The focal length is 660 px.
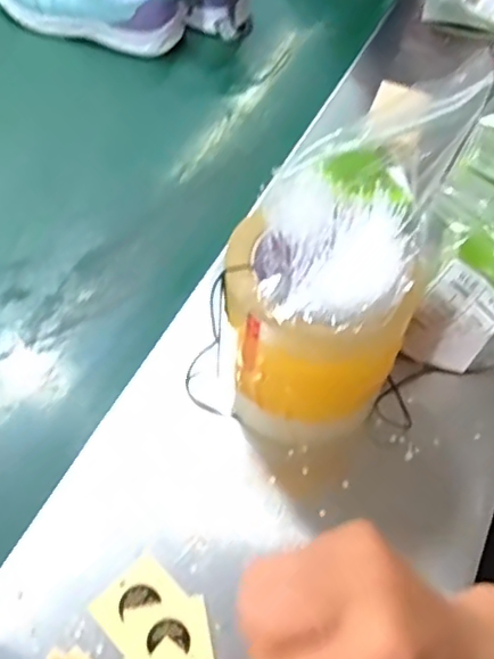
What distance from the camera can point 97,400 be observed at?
0.47 meters

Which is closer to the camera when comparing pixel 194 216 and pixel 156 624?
pixel 156 624

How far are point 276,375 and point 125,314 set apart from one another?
0.18 m

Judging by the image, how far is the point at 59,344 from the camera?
0.47 meters

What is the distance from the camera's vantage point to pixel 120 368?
18.85 inches

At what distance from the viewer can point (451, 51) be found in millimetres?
729

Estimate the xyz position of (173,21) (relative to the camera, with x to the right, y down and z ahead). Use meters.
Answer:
(-0.073, -0.307, 0.664)

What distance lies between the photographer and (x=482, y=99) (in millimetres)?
392

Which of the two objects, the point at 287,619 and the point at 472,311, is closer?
the point at 287,619

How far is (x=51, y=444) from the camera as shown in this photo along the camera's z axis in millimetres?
443

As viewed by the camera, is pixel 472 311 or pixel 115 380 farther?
pixel 115 380

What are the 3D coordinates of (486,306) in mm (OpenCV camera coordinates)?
(150, -14, 420)

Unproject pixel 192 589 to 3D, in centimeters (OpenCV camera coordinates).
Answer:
(-3.0, 14.3, 36.0)

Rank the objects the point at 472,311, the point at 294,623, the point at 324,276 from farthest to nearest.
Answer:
1. the point at 472,311
2. the point at 324,276
3. the point at 294,623

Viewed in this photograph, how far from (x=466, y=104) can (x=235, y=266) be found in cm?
16.5

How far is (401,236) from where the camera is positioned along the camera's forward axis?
13.42 inches

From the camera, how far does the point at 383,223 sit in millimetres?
352

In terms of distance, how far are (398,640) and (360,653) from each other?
0.044 feet

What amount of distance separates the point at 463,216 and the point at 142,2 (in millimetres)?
403

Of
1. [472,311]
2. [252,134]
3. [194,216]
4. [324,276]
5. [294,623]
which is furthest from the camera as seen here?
[252,134]

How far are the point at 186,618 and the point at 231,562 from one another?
40 mm

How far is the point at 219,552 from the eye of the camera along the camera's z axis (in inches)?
14.83

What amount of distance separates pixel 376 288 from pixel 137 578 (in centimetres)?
20.4
